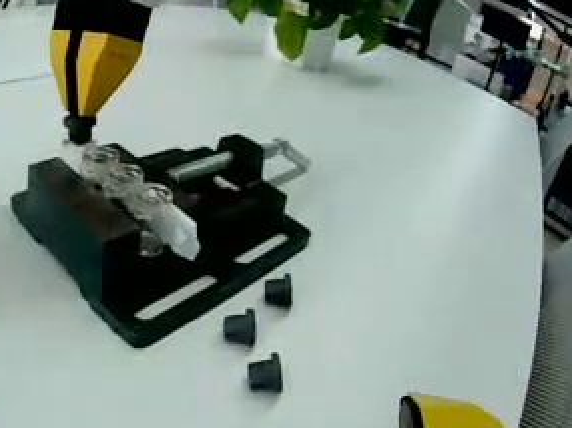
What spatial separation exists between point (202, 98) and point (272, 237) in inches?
11.00

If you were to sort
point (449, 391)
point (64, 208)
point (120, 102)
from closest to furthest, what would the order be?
point (64, 208)
point (449, 391)
point (120, 102)

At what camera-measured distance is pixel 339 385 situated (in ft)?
0.65

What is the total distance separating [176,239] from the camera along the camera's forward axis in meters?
0.20

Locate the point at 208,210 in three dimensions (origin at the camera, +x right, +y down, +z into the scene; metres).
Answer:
(-0.045, -0.002, 0.243)

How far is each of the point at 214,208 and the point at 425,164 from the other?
1.200 feet

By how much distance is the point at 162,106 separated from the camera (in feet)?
1.44

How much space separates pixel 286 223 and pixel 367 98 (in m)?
0.51

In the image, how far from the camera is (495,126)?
98.3 cm

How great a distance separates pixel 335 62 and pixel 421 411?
0.96m

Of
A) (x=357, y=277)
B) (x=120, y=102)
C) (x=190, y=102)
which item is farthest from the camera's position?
(x=190, y=102)

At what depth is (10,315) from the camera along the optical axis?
165 millimetres

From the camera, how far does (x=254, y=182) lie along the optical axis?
0.29 metres

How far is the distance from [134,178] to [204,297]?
0.07m

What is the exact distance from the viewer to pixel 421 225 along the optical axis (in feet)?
1.24

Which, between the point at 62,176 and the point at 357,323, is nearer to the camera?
the point at 62,176

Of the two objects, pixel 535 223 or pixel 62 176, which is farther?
pixel 535 223

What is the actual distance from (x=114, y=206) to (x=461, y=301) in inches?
9.77

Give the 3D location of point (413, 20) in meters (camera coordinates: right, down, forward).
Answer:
(0.677, -0.931, 1.879)

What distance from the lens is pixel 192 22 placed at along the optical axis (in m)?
0.99

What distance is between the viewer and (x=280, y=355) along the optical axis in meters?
0.20

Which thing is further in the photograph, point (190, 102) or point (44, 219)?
point (190, 102)

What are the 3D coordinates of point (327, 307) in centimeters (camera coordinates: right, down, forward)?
(2.6, 5.4, 24.6)
